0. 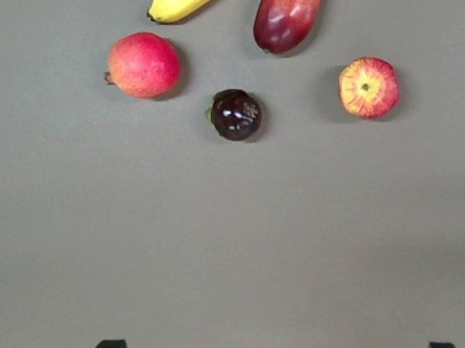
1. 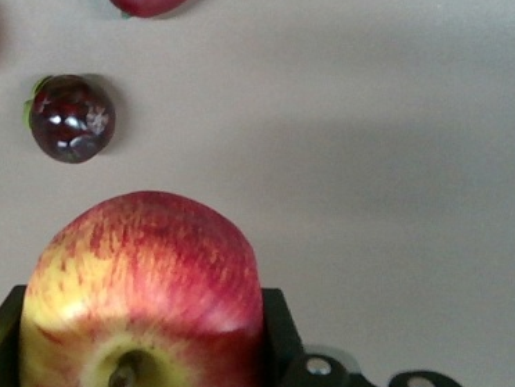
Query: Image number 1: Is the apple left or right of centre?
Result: Left
